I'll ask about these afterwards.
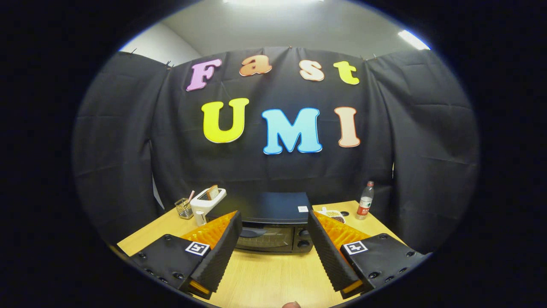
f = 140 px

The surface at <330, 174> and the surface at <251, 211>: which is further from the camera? the surface at <330, 174>
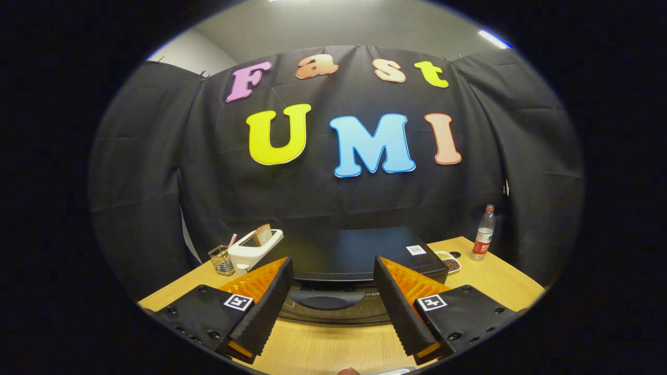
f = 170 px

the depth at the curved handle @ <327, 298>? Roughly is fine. about 177 mm
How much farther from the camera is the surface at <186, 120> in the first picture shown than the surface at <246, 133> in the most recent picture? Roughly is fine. 126 mm
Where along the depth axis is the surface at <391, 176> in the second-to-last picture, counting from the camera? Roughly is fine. about 750 mm
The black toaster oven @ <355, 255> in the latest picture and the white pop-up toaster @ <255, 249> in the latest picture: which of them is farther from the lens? the white pop-up toaster
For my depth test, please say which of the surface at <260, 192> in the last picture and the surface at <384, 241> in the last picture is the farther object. the surface at <260, 192> in the last picture
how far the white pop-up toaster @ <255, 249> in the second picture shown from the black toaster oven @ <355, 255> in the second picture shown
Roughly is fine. about 242 mm
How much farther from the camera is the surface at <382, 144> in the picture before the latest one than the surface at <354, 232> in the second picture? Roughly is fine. 386 mm
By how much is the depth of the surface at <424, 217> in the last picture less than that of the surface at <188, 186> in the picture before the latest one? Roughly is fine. 135 mm
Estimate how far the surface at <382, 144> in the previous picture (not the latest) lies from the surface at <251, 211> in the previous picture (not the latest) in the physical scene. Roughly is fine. about 951 mm
